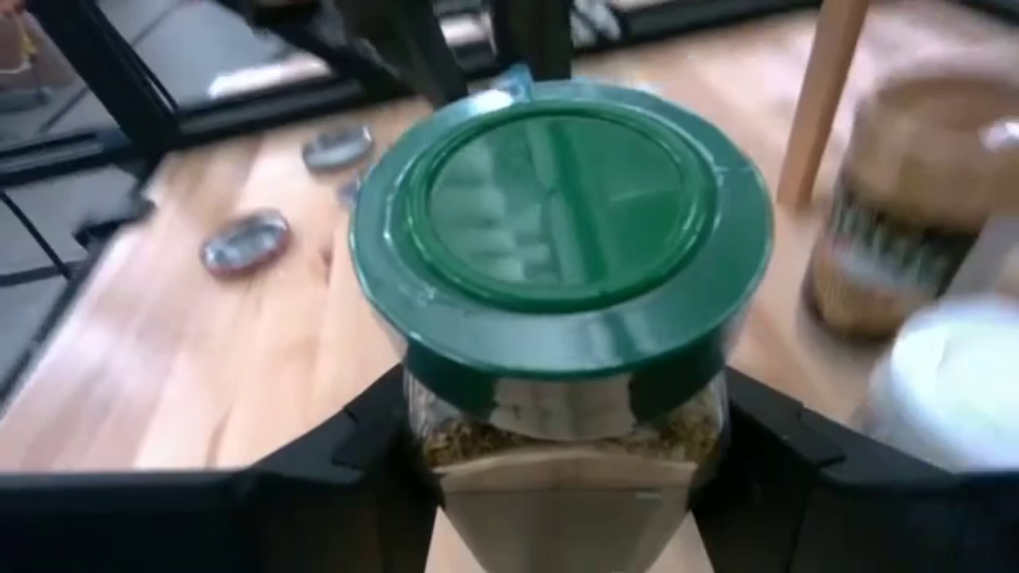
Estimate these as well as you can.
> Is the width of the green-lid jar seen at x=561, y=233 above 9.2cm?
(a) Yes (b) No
(b) No
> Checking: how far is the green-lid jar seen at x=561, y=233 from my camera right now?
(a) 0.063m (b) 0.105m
(a) 0.063m
